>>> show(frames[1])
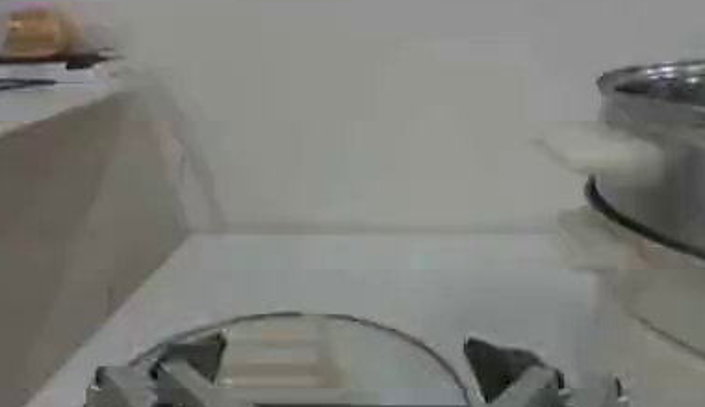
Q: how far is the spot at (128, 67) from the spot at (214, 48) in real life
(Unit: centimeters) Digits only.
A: 11.7
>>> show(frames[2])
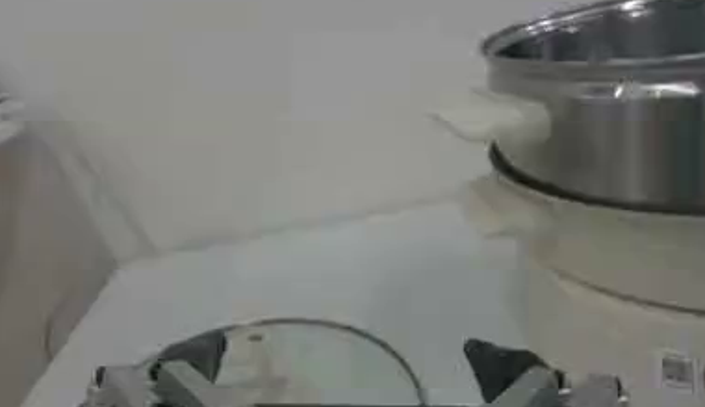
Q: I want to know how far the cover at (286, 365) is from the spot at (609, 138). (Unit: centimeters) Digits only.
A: 30.7
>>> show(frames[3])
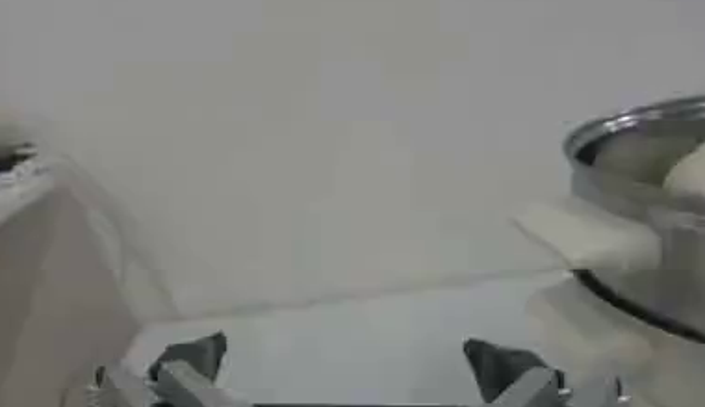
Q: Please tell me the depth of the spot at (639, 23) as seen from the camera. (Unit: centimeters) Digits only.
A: 67.0
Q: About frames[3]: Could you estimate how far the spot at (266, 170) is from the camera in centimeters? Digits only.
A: 70.9
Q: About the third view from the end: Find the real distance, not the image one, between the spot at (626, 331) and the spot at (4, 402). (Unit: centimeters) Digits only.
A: 93.4
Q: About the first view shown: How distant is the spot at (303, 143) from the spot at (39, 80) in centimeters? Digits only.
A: 31.5
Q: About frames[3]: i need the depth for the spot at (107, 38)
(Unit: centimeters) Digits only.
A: 68.0
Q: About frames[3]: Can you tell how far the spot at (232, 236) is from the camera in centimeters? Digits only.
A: 72.7
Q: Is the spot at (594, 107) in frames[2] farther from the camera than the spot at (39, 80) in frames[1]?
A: No
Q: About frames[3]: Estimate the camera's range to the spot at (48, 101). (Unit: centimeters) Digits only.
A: 69.7
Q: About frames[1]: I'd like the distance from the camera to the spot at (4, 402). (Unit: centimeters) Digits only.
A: 93.6
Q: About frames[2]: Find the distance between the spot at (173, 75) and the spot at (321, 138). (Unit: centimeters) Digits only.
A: 19.2
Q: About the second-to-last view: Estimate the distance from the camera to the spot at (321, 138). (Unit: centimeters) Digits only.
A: 74.0
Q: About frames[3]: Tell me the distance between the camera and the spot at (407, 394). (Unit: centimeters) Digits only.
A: 54.5
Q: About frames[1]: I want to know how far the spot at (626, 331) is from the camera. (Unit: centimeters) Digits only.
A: 39.0
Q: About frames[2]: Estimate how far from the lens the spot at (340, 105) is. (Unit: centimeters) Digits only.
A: 72.9
